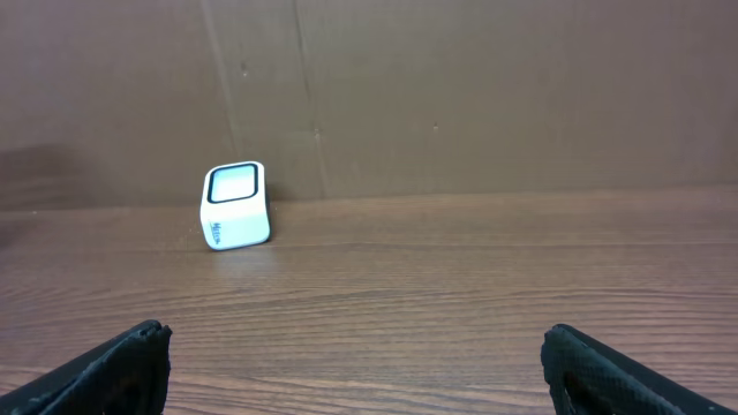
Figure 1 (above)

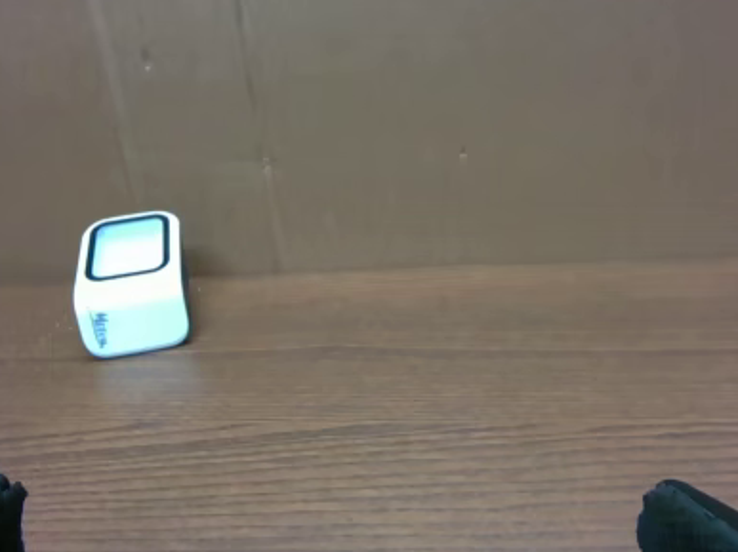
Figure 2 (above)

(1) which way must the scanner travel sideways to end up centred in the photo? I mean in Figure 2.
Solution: Right
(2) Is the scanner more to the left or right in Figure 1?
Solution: Left
